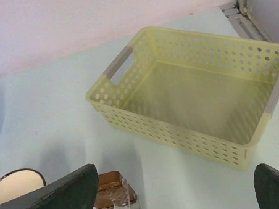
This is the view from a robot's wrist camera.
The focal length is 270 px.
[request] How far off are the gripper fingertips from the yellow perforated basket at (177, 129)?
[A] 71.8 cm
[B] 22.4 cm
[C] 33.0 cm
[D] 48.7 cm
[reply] [B] 22.4 cm
